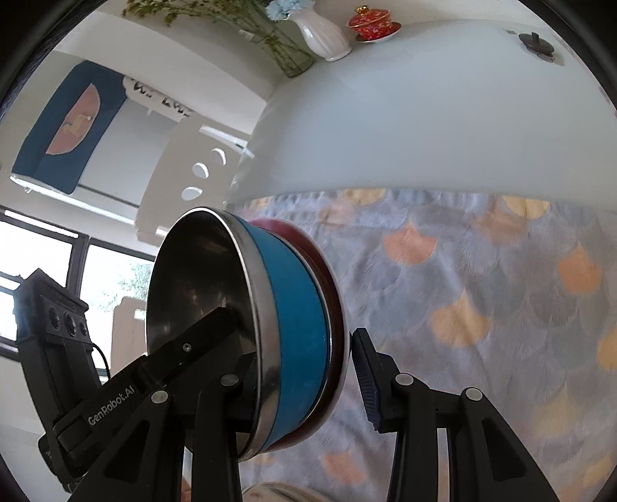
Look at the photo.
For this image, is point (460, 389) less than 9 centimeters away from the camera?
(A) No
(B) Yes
(A)
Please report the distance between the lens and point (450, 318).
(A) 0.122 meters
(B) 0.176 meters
(B)
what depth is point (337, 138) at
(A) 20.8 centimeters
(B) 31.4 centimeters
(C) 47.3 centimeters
(B)
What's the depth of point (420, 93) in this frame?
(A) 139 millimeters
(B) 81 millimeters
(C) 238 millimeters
(C)
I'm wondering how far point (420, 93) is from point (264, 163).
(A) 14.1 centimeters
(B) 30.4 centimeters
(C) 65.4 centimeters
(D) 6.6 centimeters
(B)
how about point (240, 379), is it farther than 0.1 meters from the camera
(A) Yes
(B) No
(B)
